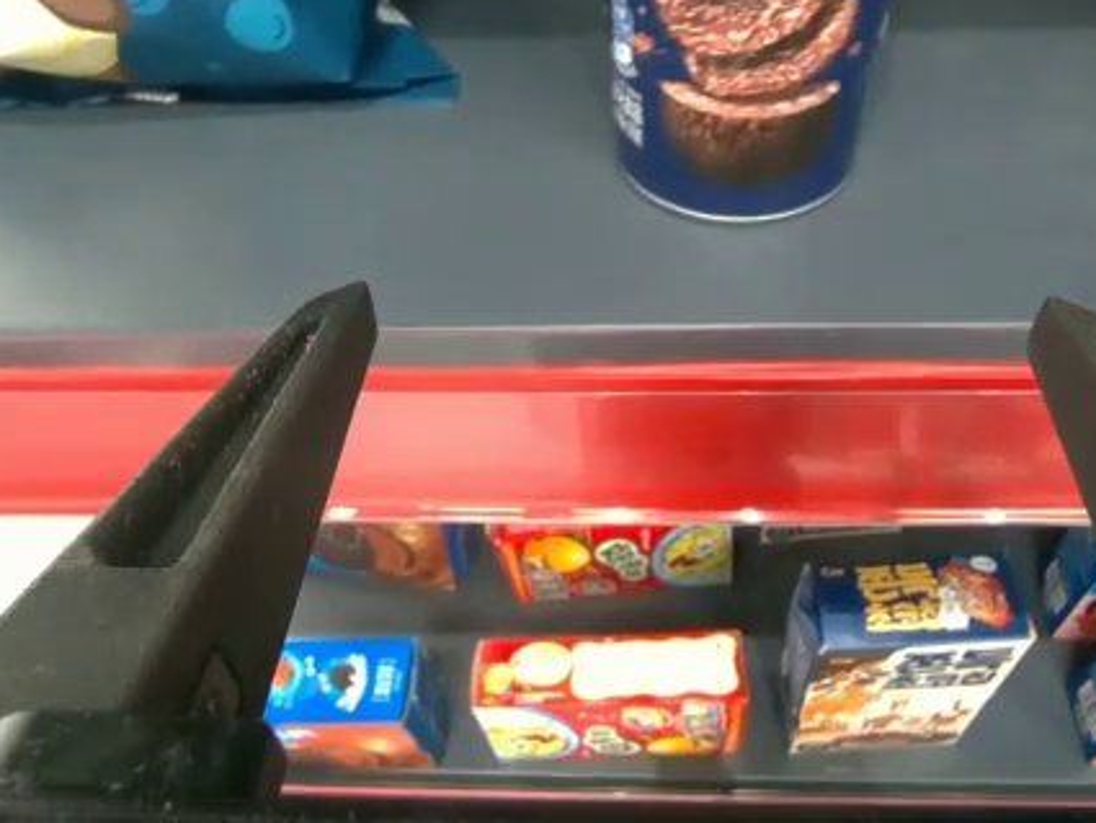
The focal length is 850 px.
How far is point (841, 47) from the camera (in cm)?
18.5
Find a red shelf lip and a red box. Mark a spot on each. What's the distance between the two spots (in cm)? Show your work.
Red shelf lip: at (661, 439), depth ≈ 19.6 cm
Red box: at (578, 695), depth ≈ 45.3 cm
Difference in the image plane ≈ 16.5 cm
Depth difference = 45.3 - 19.6 = 25.7 cm
Distance = sqrt(difference in the image plane^2 + depth difference^2) = sqrt(16.5^2 + 25.7^2) = 30.5 cm
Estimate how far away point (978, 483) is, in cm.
19.8
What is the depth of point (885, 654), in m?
0.401
